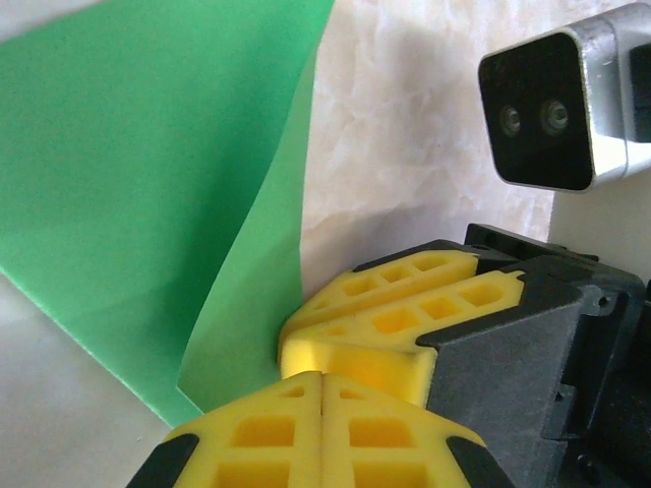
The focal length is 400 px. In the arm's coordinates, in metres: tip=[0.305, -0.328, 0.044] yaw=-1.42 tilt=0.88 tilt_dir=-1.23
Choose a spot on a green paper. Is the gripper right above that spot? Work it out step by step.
Green paper: at (145, 107)
Going straight down, the gripper lands at: (255, 356)
Offset right in the picture ≈ -0.021 m
Offset up in the picture ≈ 0.064 m
Picture right, in the arm's axes = (cos(yaw), sin(yaw)) = (cos(-1.42), sin(-1.42)) = (0.150, -0.989)
Picture up, in the arm's axes = (-sin(yaw), cos(yaw)) = (0.989, 0.150)
Move = offset right * picture right + offset up * picture up = -0.021 * (0.150, -0.989) + 0.064 * (0.989, 0.150) = (0.060, 0.030) m
New position = tip + move = (0.305, -0.328) + (0.060, 0.030) = (0.365, -0.298) m
Distance to move = sqrt(0.060^2 + 0.030^2) = 0.067 m
Lined up (within 0.02 m)? 0.067 >= 0.02, so no
